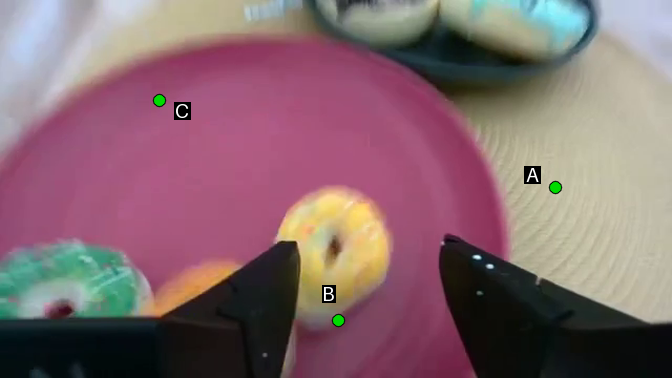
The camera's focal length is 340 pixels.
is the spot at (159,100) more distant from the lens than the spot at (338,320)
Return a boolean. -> true
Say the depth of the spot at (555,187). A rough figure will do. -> That's 170 mm.
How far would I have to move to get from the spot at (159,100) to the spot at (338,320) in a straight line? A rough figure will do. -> Estimated: 139 mm.
